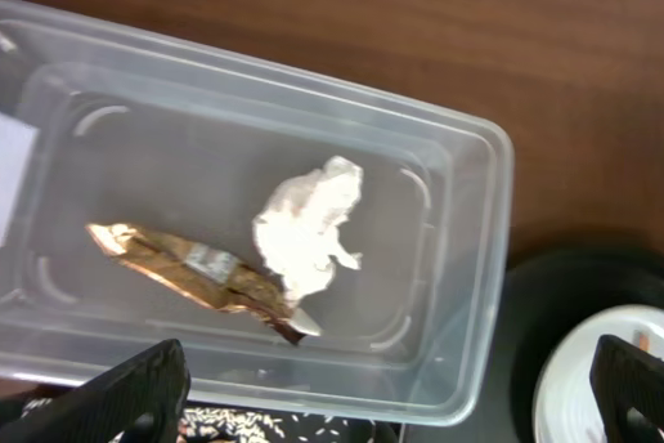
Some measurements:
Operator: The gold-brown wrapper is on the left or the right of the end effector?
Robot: To reach the gold-brown wrapper, the hand has to go left.
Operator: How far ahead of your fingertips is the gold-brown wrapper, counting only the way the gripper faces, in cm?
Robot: Measured along the approach axis, the fingertips are short of the gold-brown wrapper by 17.3 cm.
